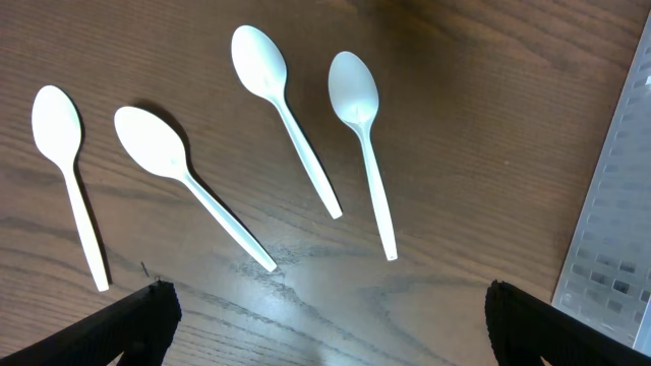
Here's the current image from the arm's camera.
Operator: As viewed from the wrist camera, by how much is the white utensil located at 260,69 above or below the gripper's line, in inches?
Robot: 1.5 inches up.
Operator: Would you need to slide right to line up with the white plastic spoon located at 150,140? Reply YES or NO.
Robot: NO.
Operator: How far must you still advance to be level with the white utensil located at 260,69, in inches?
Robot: 7.8 inches.
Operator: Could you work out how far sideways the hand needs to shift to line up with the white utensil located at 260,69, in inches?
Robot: 2.0 inches left.
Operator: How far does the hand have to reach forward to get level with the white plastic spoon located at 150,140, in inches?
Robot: 6.8 inches.
